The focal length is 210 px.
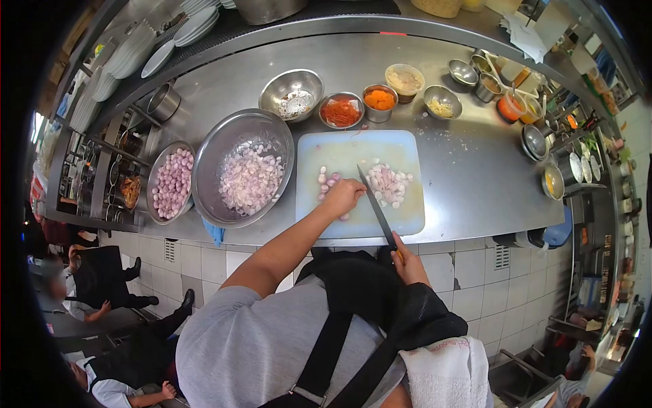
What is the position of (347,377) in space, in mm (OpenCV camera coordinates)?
(2, 160, 139)

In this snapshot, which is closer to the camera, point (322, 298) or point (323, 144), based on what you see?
point (322, 298)

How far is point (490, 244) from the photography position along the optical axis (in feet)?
4.57

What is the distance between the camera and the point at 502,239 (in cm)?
136.6

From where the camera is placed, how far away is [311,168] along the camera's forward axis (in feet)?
2.09

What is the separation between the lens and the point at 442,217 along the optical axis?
630mm

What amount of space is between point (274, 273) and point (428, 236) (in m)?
0.46

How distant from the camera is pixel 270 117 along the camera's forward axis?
1.817 feet

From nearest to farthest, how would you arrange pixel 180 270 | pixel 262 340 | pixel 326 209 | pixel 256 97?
pixel 262 340 → pixel 326 209 → pixel 256 97 → pixel 180 270

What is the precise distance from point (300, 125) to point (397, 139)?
1.261 feet

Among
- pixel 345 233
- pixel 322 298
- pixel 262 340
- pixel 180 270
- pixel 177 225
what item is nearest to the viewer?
pixel 262 340

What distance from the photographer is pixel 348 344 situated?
177 mm

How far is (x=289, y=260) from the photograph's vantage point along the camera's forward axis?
0.42m

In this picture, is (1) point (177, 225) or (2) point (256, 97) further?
(1) point (177, 225)

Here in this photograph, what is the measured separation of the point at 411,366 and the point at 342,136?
2.066 feet

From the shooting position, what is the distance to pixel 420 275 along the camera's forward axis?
463 millimetres

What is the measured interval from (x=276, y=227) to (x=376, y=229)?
1.008 feet

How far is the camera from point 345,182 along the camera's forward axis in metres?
0.54

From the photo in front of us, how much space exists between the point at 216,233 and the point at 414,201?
660mm

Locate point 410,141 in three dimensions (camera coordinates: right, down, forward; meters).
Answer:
(0.215, -0.193, 0.647)

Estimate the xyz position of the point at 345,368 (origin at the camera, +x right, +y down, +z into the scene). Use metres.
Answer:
(0.000, 0.156, 0.148)

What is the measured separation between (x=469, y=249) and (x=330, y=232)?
4.304 ft

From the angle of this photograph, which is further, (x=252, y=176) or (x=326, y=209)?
(x=252, y=176)
